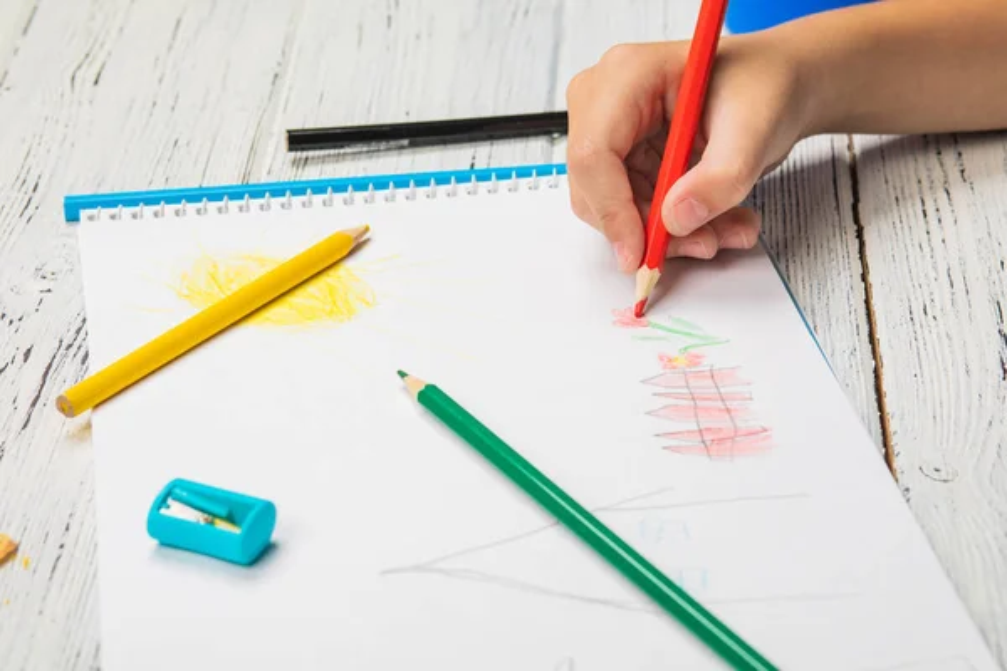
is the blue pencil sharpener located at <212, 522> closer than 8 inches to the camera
no
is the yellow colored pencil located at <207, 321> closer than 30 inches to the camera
yes
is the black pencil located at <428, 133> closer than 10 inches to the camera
no
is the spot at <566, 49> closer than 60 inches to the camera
yes
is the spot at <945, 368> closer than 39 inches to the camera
yes
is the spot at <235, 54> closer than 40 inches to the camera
yes
